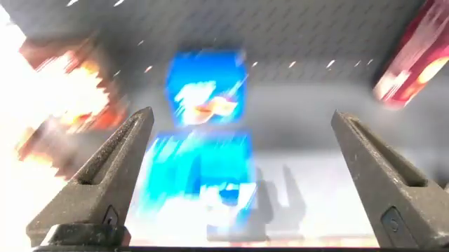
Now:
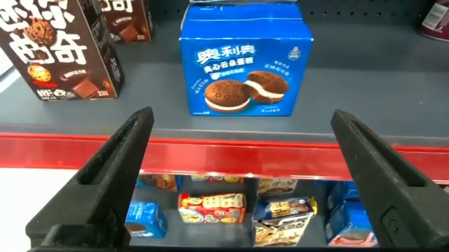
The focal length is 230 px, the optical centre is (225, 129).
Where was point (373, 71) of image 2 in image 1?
[324, 152]
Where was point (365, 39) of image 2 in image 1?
[323, 107]
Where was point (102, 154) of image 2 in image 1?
on the gripper
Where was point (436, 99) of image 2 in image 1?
hidden
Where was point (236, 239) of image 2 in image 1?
out of view
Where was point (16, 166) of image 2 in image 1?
out of view
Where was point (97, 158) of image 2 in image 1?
on the gripper
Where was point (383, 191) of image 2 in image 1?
on the gripper
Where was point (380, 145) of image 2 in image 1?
on the gripper
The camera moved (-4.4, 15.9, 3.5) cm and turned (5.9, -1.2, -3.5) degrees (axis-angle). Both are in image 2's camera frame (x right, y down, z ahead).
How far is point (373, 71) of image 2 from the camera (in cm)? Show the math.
Same point in image 1: (324, 152)
Lens distortion: small
Without the rotation = (324, 152) rotated by (-5.9, 1.2, 3.5) degrees = (329, 183)
Shift in y = 183 - 71 = 112 px
Pixels from centre = 183 - 129 = 54 px
Depth = (focal length × move down - pixels from centre × move ahead) / shift = (230 × 15.9 - 54 × 3.5) / 112 = (3657 - 189) / 112 = 3468 / 112 = 31.0 cm
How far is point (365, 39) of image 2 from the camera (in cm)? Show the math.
Same point in image 1: (323, 107)
Lens distortion: small
Without the rotation = (323, 107) rotated by (-5.9, 1.2, 3.5) degrees = (329, 137)
Shift in y = 137 - 39 = 98 px
Pixels from centre = 137 - 129 = 8 px
Depth = (focal length × move down - pixels from centre × move ahead) / shift = (230 × 15.9 - 8 × 3.5) / 98 = (3657 - 28) / 98 = 3629 / 98 = 37.0 cm
